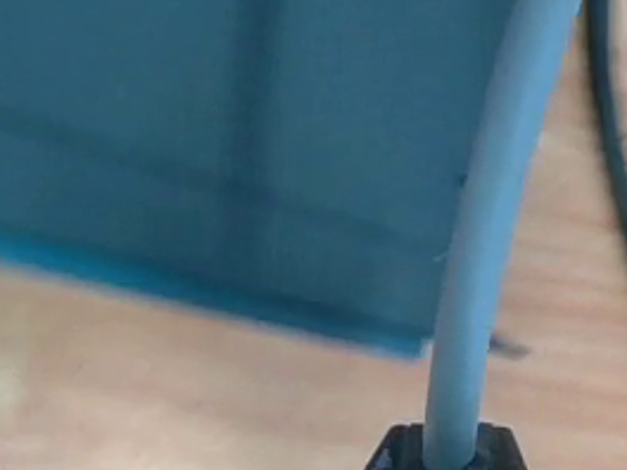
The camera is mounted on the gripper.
Compute the depth of the spot at (157, 397) in camera coordinates.

21.4 cm

Which is closer to where the photo was taken from, the spot at (521, 297) or the spot at (414, 219)?

the spot at (414, 219)

What depth does the camera see the spot at (195, 376) at?

21.6 cm

How far from the spot at (423, 141) is the spot at (580, 271)?

8.8 cm

Depth of the spot at (580, 271) from the viewer?

24.7 cm

distance camera the spot at (423, 141)

17.6 cm

From this vantage point, how far off is the spot at (236, 29)?

16.2 cm

